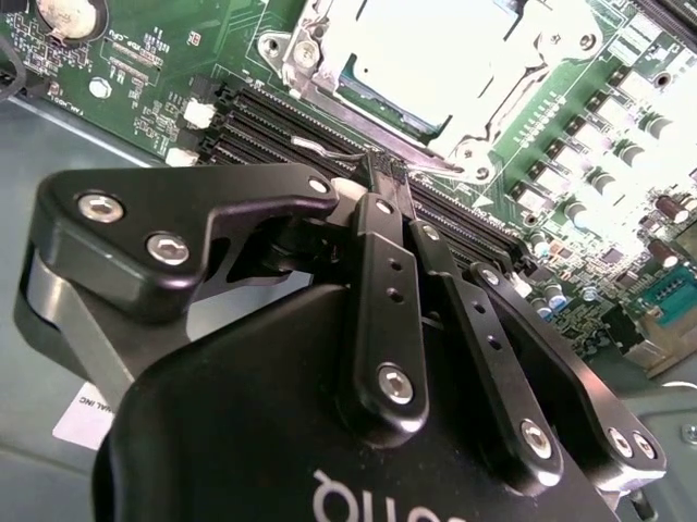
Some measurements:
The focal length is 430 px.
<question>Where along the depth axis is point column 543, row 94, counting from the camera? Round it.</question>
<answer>16 centimetres</answer>
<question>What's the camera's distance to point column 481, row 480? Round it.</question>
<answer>7 centimetres</answer>
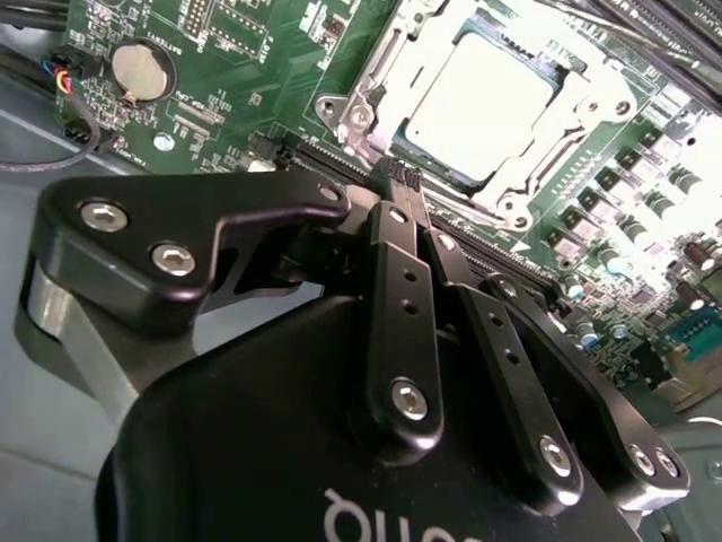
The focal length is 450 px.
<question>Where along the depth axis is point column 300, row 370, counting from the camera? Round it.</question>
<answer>7 centimetres</answer>
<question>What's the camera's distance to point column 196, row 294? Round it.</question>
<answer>7 centimetres</answer>
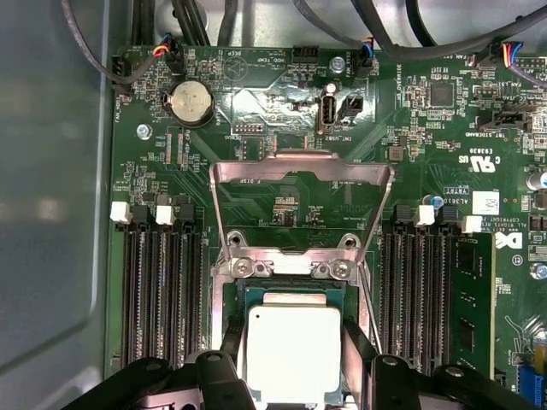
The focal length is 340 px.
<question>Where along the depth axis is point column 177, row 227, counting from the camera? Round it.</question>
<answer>16 centimetres</answer>
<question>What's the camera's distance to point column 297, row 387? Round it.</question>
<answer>15 centimetres</answer>
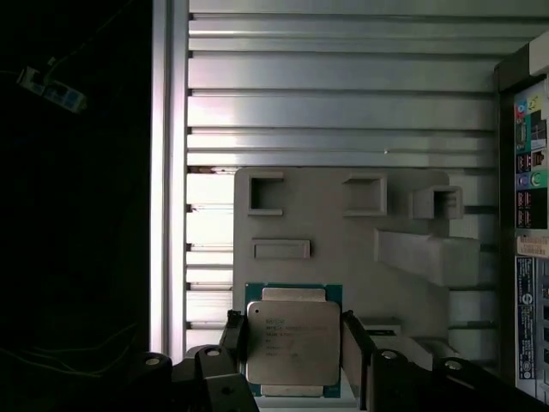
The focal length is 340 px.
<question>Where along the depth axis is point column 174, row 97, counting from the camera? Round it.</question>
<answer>35 centimetres</answer>
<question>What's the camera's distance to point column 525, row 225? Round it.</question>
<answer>32 centimetres</answer>
